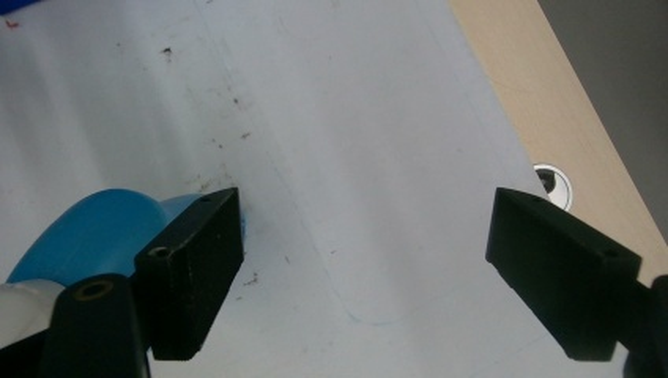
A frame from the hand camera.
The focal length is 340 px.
How far does the camera sit from the spot at (163, 353)? Give it in cm. Return JSON. -> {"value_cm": 7.1}
Which one is more distant from the lens: the spot at (259, 337) or the spot at (60, 344)? Return JSON. -> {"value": "spot at (259, 337)"}
Quick check: how far is the spot at (629, 268) from the spot at (292, 274)? Give it in cm. Return JSON. -> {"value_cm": 25.0}
